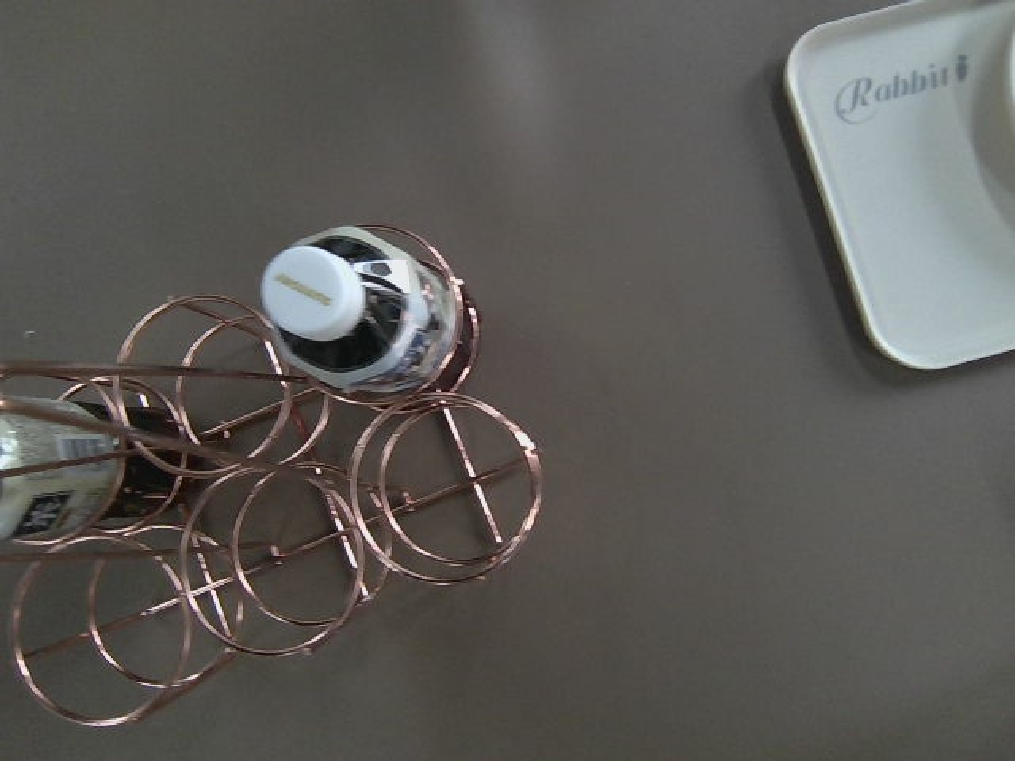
Query: In image coordinates, must the bottle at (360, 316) move up or down to reach the tray at (900, 91)?
Result: up
Query: to bring the tray at (900, 91) to the bottle, closer to camera or farther from camera?
Result: closer
Query: quick one: does the tray at (900, 91) move right or left to get to the bottle?
Result: left
Query: Looking at the gripper camera image, is the bottle narrower than 3 cm? (Y/N)
Result: N
